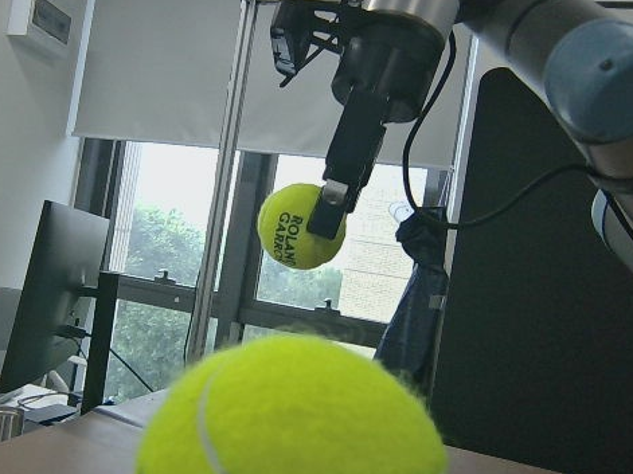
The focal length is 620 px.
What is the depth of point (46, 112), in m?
2.794
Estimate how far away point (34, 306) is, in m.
1.039
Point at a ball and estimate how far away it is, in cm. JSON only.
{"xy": [288, 454], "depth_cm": 12.7}
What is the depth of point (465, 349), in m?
2.071
